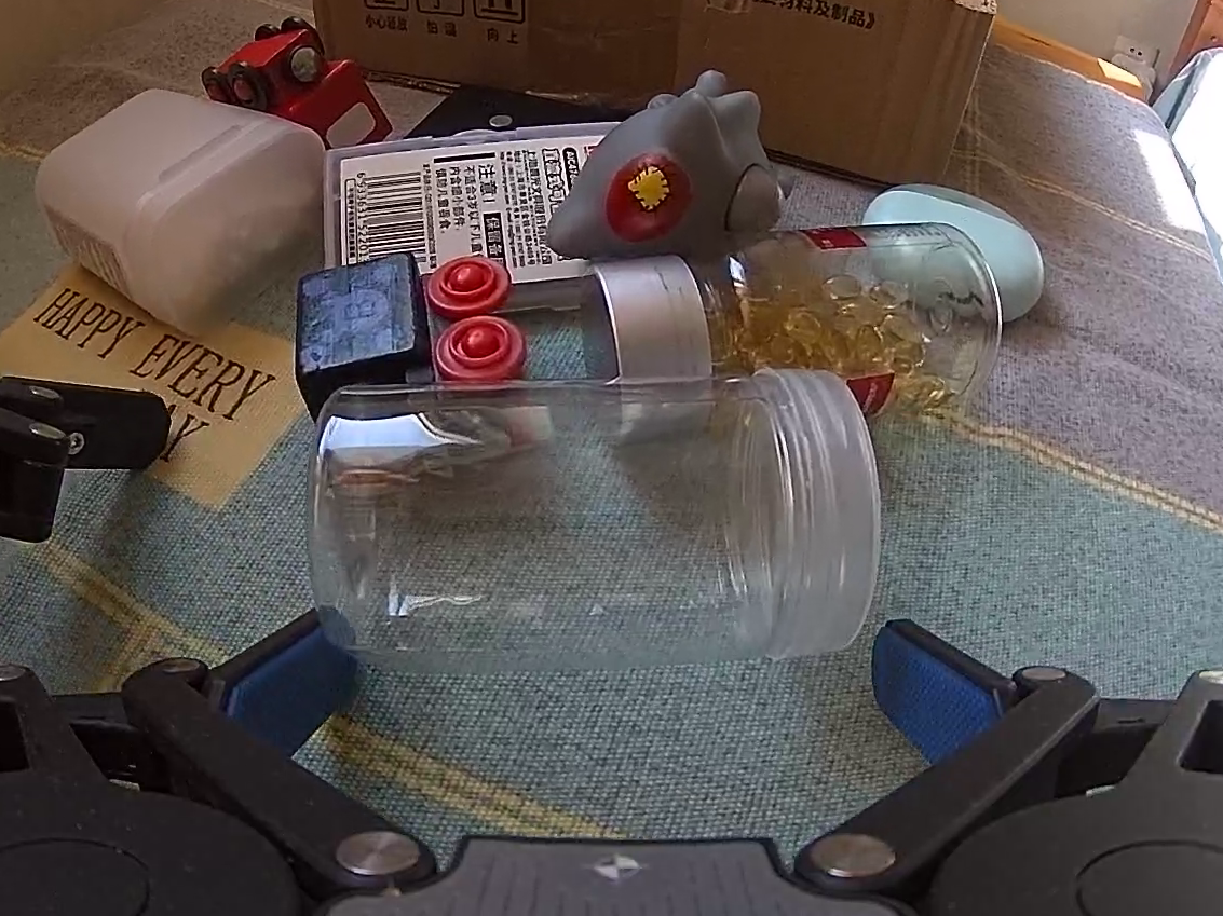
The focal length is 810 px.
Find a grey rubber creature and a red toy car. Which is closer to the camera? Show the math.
Grey rubber creature: at (682, 179), depth: about 16.7 cm
Red toy car: at (286, 77), depth: about 20.7 cm
Depths: 16.7 < 20.7
Closer to the camera: grey rubber creature
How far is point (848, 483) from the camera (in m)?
0.122
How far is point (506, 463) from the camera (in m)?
0.126
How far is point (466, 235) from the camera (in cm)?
20.7
